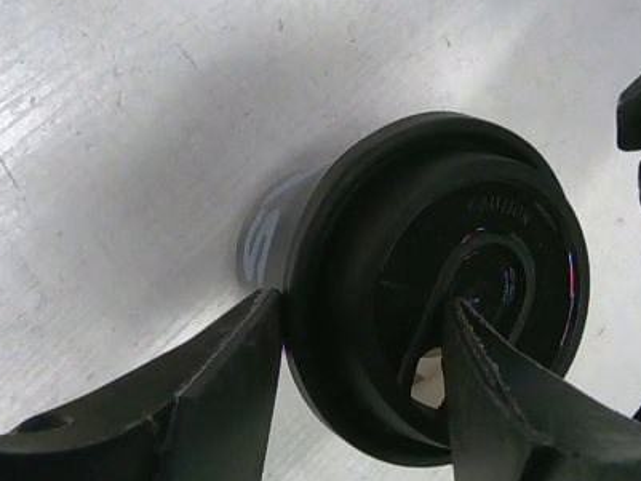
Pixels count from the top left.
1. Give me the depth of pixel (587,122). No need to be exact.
29 centimetres
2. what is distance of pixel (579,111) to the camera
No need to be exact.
29 centimetres
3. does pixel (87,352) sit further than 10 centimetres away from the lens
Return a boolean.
true
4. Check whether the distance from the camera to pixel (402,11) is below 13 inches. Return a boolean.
true
